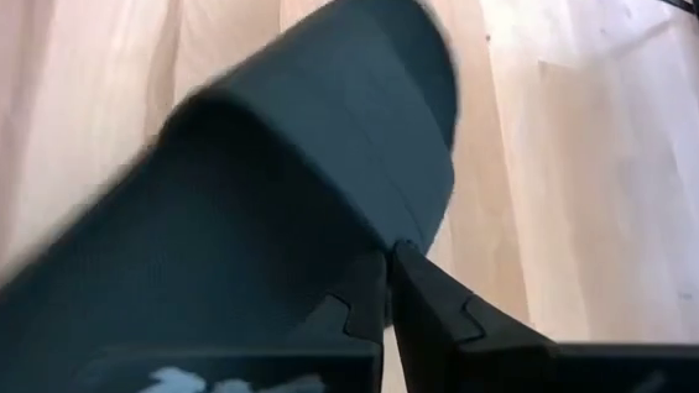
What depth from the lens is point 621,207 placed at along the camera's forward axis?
279mm

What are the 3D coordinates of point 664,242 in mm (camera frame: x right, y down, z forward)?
(229, 34, 290)

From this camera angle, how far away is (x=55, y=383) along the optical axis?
0.393 feet

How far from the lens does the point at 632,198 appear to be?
28.7 cm

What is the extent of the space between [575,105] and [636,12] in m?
0.158

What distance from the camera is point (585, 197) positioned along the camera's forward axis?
26.5 cm

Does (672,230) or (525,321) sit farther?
(672,230)

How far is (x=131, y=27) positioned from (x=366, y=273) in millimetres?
156

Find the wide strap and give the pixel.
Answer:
[364,234]

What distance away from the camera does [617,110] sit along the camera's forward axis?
30.9 centimetres

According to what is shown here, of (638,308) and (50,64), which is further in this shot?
(638,308)

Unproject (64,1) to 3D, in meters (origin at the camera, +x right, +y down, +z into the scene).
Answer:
(-0.116, -0.079, 0.159)

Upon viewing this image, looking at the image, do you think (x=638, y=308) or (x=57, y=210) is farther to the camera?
(x=638, y=308)

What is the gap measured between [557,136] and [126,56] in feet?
0.841

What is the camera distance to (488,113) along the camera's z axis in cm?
24.6

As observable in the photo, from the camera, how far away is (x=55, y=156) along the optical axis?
144 millimetres

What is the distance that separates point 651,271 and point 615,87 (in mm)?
144

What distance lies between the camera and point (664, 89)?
13.67 inches
